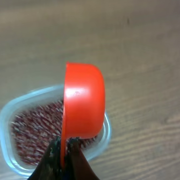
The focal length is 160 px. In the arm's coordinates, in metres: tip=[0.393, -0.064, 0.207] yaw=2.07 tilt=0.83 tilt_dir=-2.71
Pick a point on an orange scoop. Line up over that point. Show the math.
Orange scoop: at (83, 102)
Spot straight below the gripper: (58, 154)
Gap right in the picture ≈ 0.008 m
Gap up in the picture ≈ 0.024 m
Picture right, in the arm's axes = (cos(yaw), sin(yaw)) = (cos(2.07), sin(2.07)) = (-0.479, 0.878)
Picture up, in the arm's axes = (-sin(yaw), cos(yaw)) = (-0.878, -0.479)
Move = gap right × picture right + gap up × picture up = 0.008 × (-0.479, 0.878) + 0.024 × (-0.878, -0.479) = (-0.025, -0.004) m
Goal = tip + move = (0.393, -0.064) + (-0.025, -0.004) = (0.368, -0.068) m
Distance to move = √((-0.025)² + (-0.004)²) = 0.025 m
Lined up before the move (within 0.02 m)? 0.025 ≥ 0.02, so no
